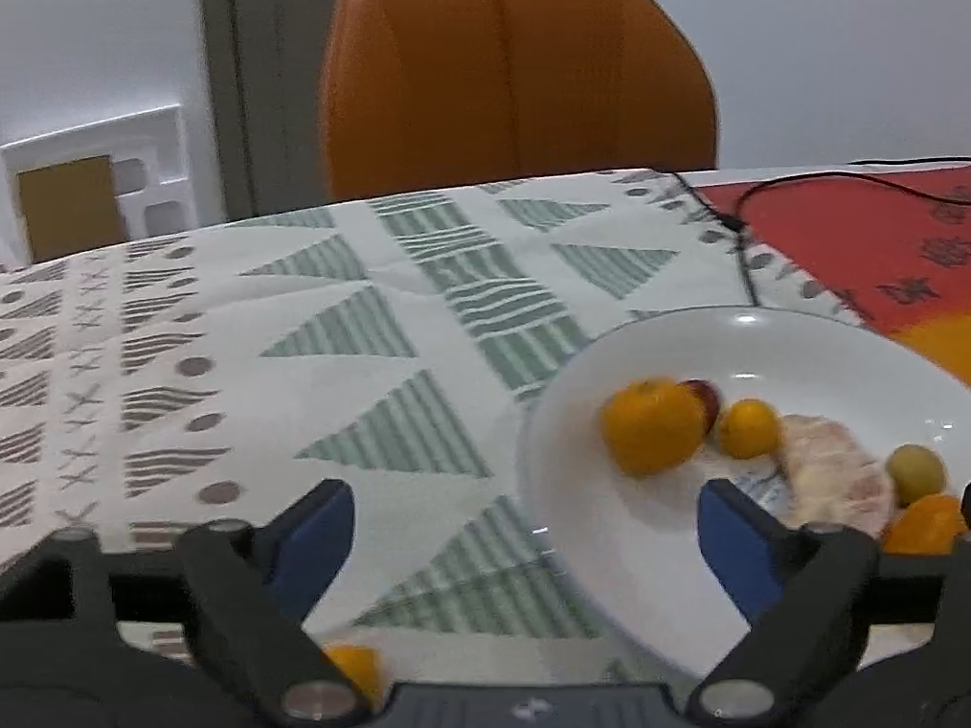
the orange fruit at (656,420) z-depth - 26.4 centimetres.
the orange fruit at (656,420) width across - 4.1 centimetres.
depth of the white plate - 24.5 centimetres.
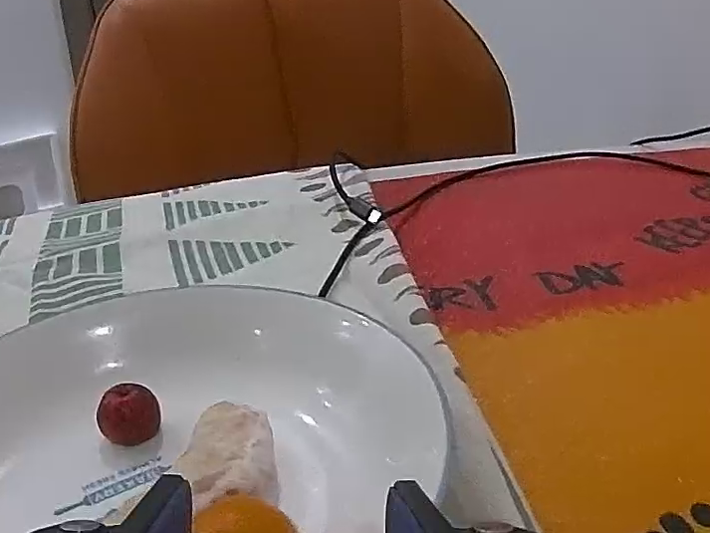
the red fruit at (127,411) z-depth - 27.7 centimetres.
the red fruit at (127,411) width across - 2.5 centimetres.
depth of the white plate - 27.7 centimetres.
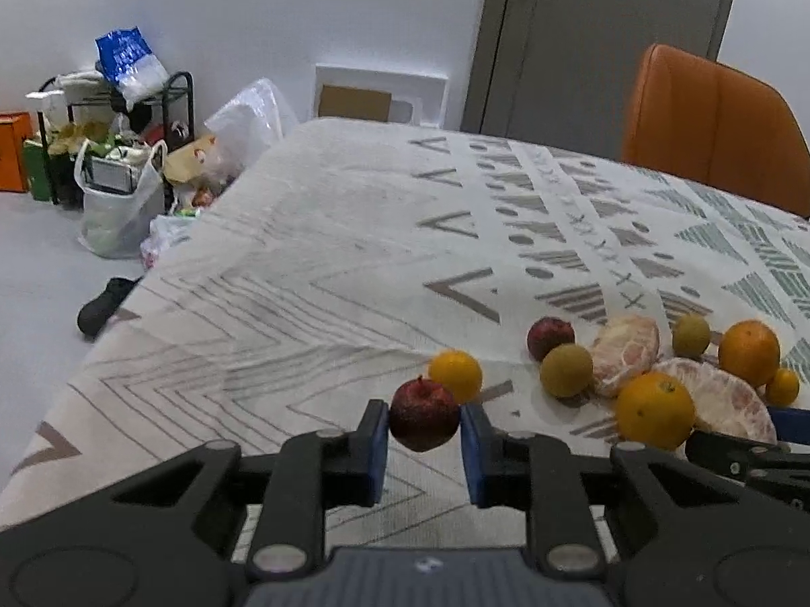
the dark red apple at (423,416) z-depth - 14.4 centimetres.
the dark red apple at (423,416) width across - 2.1 centimetres.
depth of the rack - 152.3 centimetres.
